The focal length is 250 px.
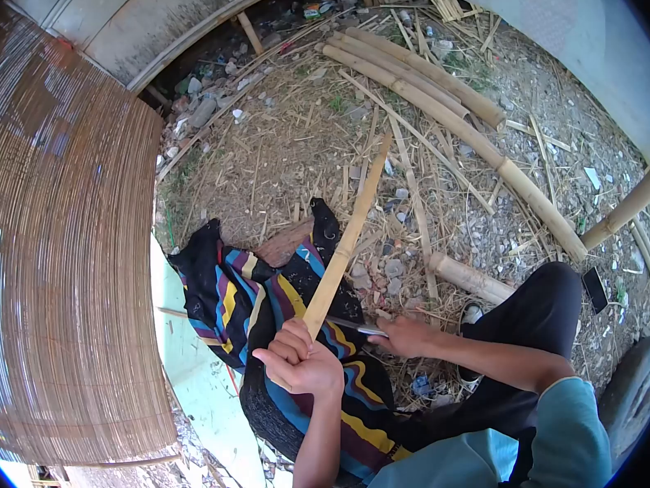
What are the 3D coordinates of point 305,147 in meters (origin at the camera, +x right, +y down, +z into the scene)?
(-0.083, -0.422, 1.049)

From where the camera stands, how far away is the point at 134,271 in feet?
3.280

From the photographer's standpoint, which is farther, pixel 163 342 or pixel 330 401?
pixel 163 342

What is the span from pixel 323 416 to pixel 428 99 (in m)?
1.090

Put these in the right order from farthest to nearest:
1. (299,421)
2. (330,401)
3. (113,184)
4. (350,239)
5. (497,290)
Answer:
1. (113,184)
2. (497,290)
3. (350,239)
4. (299,421)
5. (330,401)

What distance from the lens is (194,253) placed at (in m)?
1.017

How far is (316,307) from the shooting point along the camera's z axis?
1.111ft

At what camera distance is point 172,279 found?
1114 mm

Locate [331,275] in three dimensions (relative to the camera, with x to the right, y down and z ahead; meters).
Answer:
(0.010, 0.048, 0.383)

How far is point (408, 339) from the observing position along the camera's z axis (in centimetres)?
41.0

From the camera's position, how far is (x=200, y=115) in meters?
1.319

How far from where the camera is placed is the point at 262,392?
33.3cm

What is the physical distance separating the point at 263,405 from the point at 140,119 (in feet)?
5.465

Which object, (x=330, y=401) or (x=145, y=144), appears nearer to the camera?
(x=330, y=401)

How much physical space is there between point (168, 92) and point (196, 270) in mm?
1948

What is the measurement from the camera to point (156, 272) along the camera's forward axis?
1130 millimetres

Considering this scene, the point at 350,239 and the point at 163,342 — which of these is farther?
the point at 163,342

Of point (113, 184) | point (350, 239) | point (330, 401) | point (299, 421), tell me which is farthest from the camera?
point (113, 184)

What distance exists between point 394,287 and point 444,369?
1.091 feet

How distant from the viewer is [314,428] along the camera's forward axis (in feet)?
0.915

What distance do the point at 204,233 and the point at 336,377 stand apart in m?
0.992

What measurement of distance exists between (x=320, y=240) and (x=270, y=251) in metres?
0.214

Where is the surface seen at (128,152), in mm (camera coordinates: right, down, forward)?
(-1090, -498, 1021)
